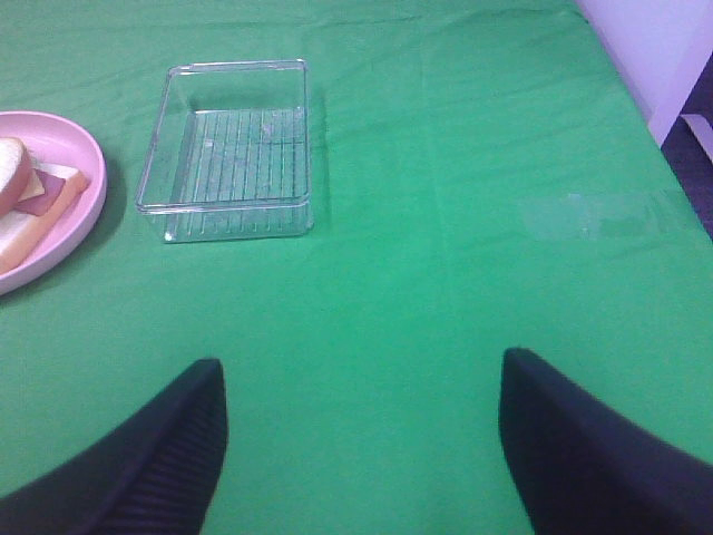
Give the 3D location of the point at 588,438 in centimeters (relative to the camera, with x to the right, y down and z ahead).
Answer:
(3.4, 2.8, 8.3)

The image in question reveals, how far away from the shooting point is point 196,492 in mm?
99

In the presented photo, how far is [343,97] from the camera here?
0.573m

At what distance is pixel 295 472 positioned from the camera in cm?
34.2

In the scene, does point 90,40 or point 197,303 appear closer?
point 197,303

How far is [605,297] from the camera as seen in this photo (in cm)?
42.0

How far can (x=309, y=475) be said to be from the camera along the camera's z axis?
34.0cm

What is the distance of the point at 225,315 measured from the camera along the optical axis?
1.350 feet

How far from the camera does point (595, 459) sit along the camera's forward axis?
8.0 cm

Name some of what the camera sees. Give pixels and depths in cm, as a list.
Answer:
- sandwiches [28, 200]: 45.0 cm

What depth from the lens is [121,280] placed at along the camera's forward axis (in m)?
0.432

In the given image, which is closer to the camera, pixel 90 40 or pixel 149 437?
pixel 149 437

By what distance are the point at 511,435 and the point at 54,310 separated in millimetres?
395

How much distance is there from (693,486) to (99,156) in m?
0.498

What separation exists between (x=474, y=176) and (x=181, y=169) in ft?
0.869

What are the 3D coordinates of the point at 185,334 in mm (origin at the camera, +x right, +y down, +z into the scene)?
(-123, 62, 402)

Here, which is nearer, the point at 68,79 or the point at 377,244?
the point at 377,244

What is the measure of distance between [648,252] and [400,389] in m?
0.233
